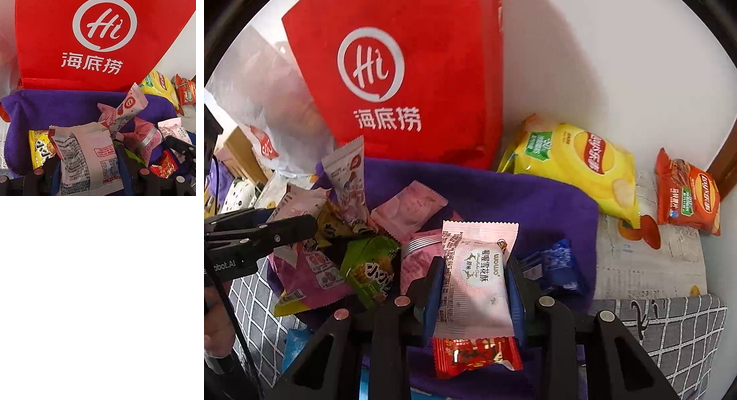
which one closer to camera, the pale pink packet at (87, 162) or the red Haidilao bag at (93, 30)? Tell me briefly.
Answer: The pale pink packet.
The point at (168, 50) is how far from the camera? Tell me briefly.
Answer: Depth: 33.5 centimeters.
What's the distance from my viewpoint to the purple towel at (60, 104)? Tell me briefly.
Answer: The depth is 20.6 centimeters.
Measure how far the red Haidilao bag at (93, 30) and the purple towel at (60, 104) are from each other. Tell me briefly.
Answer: Around 13.0 centimeters.
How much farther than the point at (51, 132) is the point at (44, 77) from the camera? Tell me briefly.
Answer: I'd say 9.2 centimeters.
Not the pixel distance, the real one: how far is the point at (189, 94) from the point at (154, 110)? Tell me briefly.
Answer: Straight line: 25.1 centimeters.
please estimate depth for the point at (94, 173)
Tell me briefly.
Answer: Roughly 8.3 centimeters from the viewpoint.
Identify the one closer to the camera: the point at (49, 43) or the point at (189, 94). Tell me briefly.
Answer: The point at (49, 43) is closer to the camera.
